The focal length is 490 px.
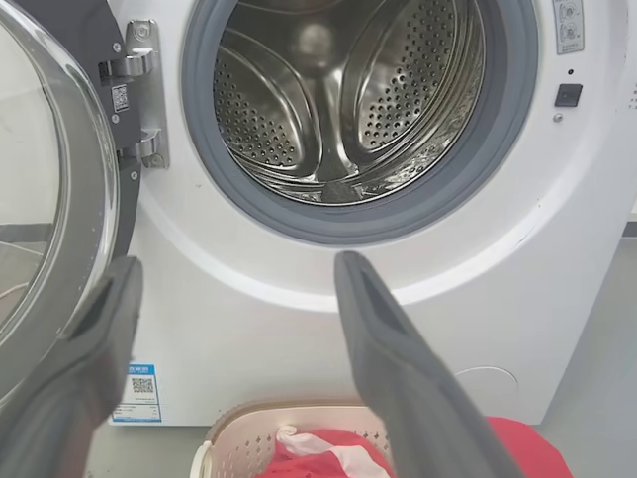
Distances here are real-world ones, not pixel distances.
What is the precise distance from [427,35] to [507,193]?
358 millimetres

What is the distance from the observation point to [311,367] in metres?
0.618

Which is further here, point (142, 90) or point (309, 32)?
point (309, 32)

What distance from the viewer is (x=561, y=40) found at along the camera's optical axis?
0.474m

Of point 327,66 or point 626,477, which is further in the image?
point 327,66

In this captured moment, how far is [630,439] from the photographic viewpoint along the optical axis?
2.456ft

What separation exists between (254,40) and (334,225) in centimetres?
41.6

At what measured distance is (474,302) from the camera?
23.28 inches

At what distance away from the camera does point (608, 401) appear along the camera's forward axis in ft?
2.666

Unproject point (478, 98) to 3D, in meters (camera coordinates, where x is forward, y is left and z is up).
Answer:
(0.515, -0.162, 0.144)

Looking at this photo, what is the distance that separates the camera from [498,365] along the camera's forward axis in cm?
64.9

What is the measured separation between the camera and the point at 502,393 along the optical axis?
678 mm

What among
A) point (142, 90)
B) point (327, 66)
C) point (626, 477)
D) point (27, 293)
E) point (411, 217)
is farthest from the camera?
point (327, 66)

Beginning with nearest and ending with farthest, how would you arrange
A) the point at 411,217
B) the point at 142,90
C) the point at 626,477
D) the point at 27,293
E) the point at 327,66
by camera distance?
the point at 27,293
the point at 142,90
the point at 411,217
the point at 626,477
the point at 327,66

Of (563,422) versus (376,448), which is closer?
(376,448)

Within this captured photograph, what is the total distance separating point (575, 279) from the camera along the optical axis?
59.1cm

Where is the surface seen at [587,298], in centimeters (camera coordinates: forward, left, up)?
(60.6, -31.4, -7.0)

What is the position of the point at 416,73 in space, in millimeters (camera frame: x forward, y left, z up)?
(784, -153, 261)

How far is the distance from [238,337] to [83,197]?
29.4cm

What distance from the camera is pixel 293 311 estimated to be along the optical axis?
1.876 ft

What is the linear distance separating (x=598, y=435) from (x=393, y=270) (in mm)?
446

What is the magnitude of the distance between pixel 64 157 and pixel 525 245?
0.472 m

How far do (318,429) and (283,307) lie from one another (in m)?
0.150
